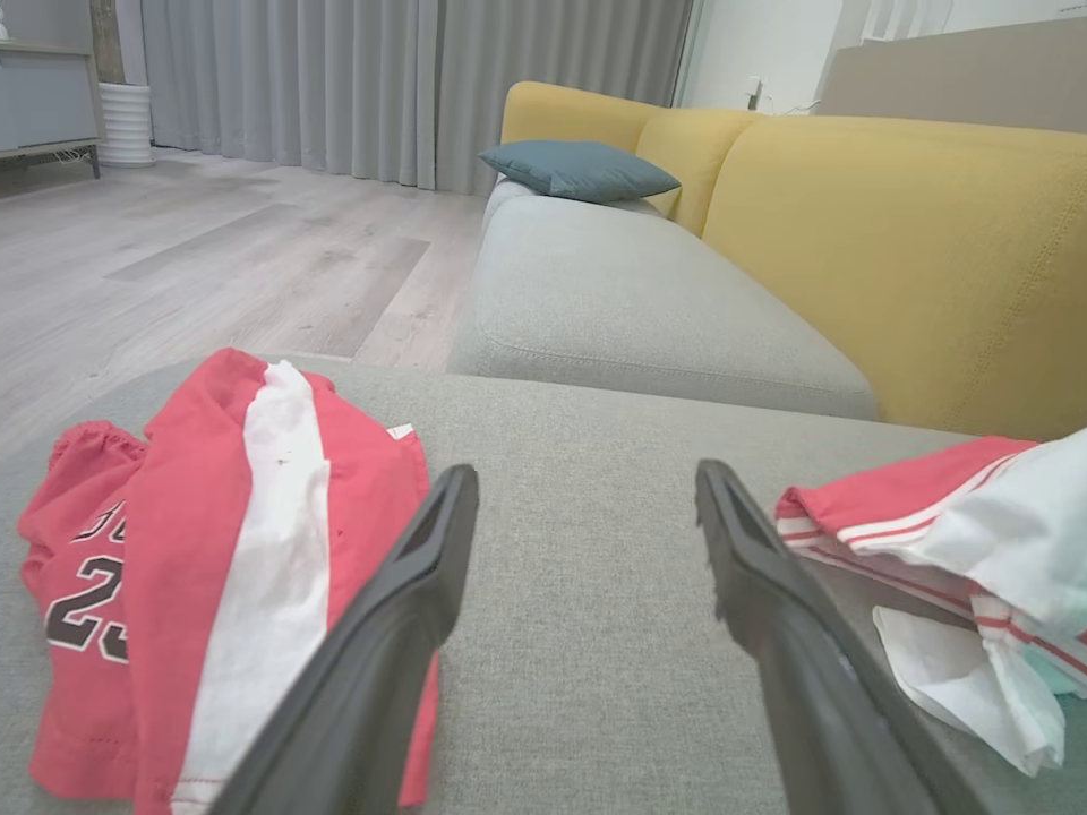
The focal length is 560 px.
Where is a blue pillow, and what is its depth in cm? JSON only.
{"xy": [585, 171], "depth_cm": 159.7}
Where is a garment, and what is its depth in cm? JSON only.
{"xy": [213, 533], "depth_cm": 19.5}
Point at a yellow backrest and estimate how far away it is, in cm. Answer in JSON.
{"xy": [1003, 258], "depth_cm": 61.5}
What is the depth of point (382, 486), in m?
0.263
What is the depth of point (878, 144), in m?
0.886
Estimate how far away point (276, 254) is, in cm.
179.5
